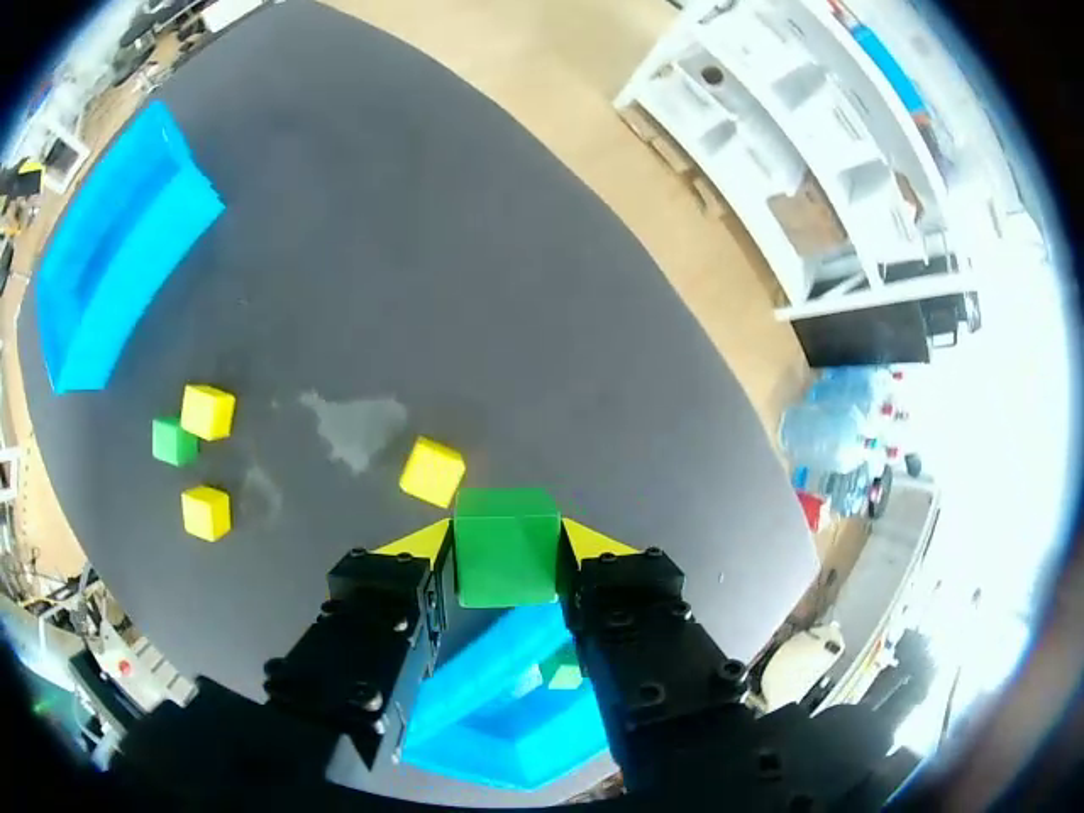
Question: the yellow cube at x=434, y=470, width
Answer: 3.3 cm.

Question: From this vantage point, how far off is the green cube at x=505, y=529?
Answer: 9.7 cm.

